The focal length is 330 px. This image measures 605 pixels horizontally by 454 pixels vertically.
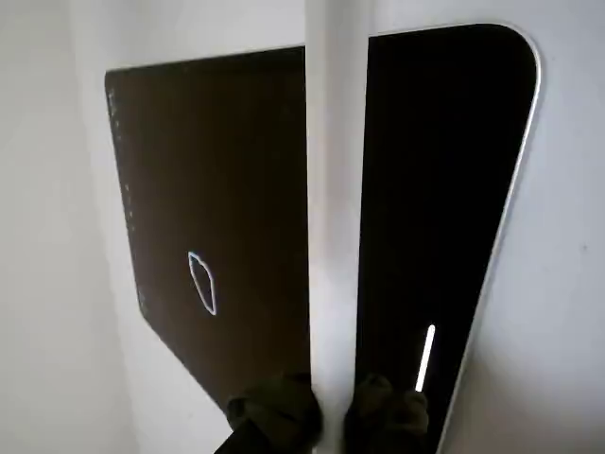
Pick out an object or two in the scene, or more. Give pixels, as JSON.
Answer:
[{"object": "apple pencil", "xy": [335, 188]}]

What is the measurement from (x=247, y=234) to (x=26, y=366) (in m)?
0.40

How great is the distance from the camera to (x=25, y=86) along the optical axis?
322 mm

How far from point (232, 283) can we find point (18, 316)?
1.113 ft

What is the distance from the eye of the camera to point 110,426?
0.46 m

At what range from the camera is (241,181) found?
144 mm

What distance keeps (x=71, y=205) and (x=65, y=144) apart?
6.5cm

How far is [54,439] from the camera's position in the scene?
427 mm

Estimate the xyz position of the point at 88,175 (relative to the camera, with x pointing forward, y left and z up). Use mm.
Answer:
(364, 207, 81)

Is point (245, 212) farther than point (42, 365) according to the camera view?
No

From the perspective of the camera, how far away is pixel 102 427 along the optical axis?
0.46 m

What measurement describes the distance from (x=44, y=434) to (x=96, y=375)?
9.4cm

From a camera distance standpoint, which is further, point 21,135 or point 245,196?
point 21,135

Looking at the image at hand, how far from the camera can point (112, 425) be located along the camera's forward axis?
1.515 ft

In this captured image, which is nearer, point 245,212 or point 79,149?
point 245,212

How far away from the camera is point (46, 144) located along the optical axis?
0.34 metres

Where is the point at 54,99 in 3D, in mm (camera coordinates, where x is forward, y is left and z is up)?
(336, 227, 152)

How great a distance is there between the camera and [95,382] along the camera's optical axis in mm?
435
